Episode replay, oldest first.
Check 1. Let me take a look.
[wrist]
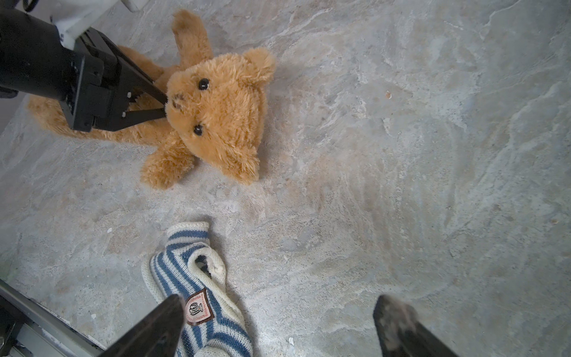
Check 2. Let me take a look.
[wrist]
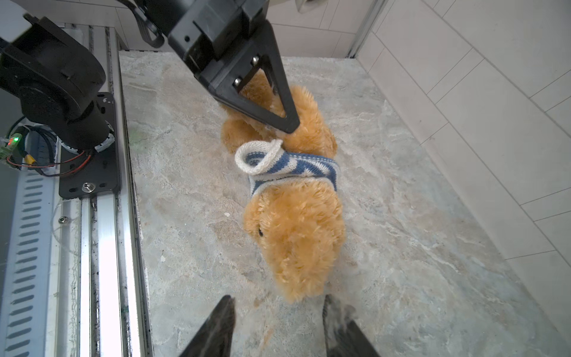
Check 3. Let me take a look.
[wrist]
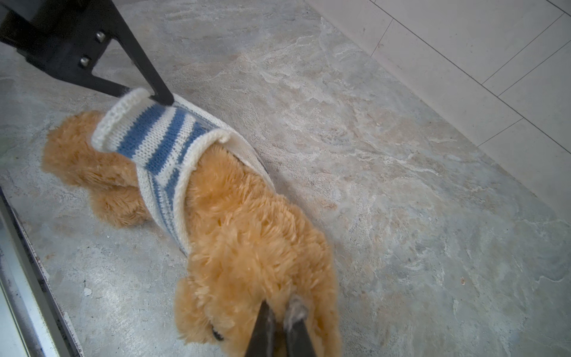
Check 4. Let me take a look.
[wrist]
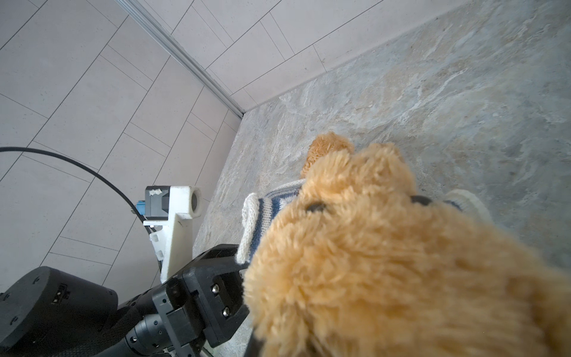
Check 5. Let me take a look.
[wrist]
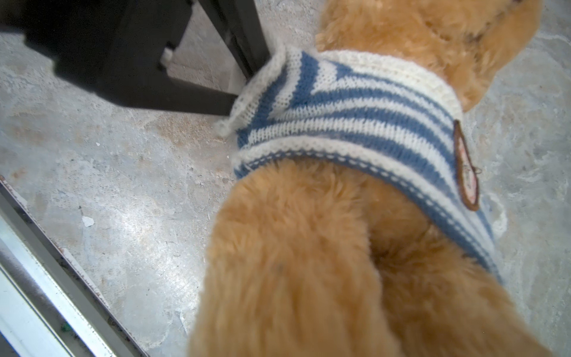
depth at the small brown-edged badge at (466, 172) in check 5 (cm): 8.0
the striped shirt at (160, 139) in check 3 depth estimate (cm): 13.5
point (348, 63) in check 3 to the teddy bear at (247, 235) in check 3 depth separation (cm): 37.3
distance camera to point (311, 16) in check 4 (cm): 50.0
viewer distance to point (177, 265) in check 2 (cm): 29.2
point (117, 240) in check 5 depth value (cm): 14.9
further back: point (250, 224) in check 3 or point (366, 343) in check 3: point (366, 343) in check 3
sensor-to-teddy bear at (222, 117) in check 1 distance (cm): 21.3
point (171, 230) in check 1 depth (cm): 25.4
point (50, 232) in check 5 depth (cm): 14.4
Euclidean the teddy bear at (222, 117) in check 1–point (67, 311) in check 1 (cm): 35.1
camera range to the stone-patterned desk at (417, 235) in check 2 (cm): 42.8
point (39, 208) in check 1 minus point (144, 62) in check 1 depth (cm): 10.5
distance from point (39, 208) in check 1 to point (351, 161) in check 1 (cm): 53.9
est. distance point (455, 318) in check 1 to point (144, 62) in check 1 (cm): 43.8
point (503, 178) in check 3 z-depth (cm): 42.1
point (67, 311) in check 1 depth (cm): 29.2
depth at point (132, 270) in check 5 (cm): 14.8
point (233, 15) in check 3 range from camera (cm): 47.4
